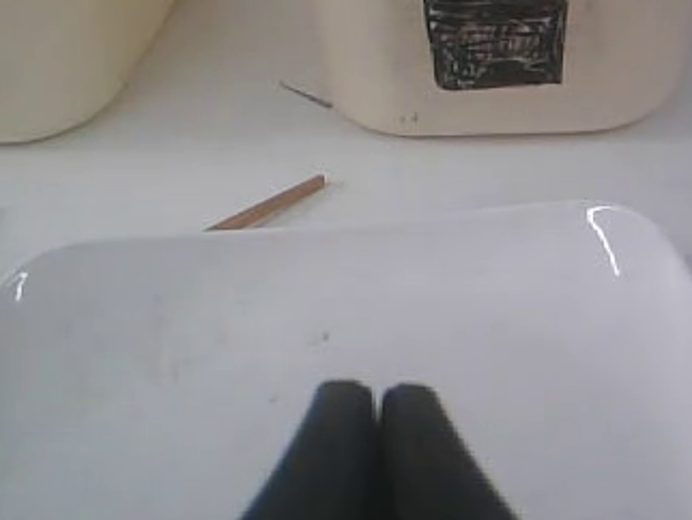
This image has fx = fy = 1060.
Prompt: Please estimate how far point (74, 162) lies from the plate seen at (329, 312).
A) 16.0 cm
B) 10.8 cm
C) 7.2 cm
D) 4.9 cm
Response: A)

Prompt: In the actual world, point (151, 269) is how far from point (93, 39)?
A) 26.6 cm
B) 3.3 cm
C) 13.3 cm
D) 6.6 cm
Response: C)

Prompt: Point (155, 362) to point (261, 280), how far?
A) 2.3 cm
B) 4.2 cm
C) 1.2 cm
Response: B)

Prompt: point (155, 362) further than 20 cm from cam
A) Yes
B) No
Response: A)

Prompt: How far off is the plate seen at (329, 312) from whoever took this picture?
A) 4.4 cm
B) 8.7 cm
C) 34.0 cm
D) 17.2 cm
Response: C)

